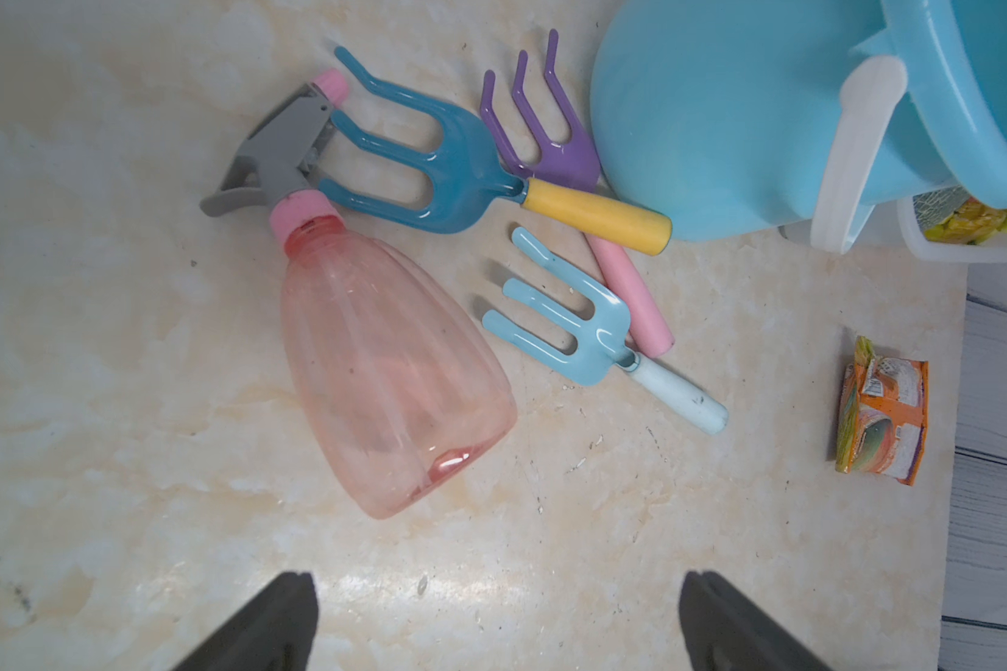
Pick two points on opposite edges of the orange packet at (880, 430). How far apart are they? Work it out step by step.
Physical span ≈ 11.6 cm
Edges: (872, 473), (895, 358)
Span in the image = √((895 − 872)² + (473 − 358)²) = 117 px
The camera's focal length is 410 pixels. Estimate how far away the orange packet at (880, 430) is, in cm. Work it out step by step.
Distance = focal length × physical span ÷ span in the image = 410 × 11.6 ÷ 117 = 40.6 cm
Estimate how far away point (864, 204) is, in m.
0.214
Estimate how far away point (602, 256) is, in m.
0.280
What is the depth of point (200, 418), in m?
0.192
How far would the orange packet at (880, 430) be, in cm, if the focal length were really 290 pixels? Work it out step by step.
Distance = focal length × physical span ÷ span in the image = 290 × 11.6 ÷ 117 = 28.8 cm
